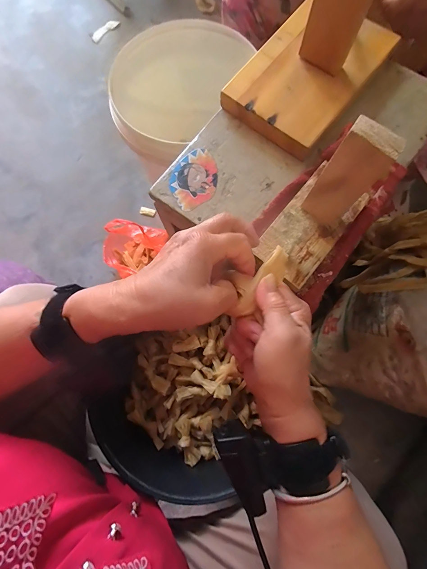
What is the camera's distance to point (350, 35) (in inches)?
12.20

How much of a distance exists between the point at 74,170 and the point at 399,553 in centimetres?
98.0

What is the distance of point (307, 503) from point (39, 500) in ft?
0.611

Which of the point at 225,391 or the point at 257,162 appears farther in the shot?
the point at 225,391

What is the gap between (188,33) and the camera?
1.811 feet

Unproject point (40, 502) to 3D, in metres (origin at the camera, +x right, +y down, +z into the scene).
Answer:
(-0.113, 0.142, 0.186)

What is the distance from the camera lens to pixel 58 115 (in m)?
0.868

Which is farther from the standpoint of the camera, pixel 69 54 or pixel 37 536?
pixel 69 54

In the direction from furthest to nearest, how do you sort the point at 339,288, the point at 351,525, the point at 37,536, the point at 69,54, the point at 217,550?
the point at 69,54, the point at 339,288, the point at 217,550, the point at 351,525, the point at 37,536

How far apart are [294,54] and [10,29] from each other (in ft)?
3.738

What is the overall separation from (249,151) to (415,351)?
16.31 inches

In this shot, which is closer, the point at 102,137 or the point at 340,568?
the point at 340,568

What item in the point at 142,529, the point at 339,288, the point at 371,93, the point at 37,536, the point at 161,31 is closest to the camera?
the point at 37,536

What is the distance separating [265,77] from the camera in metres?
0.358

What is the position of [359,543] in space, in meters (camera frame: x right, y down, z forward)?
(0.102, 0.182, 0.201)

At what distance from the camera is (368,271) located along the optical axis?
0.597 metres

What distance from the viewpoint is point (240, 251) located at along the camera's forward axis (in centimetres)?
23.6

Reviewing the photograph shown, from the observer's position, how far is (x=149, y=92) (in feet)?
2.022

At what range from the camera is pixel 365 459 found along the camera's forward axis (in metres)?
0.615

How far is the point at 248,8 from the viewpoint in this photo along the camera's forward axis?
0.501 m

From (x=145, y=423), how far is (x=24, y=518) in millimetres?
293

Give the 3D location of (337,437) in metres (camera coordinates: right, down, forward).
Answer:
(0.096, 0.118, 0.221)

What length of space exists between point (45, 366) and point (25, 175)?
0.786 metres
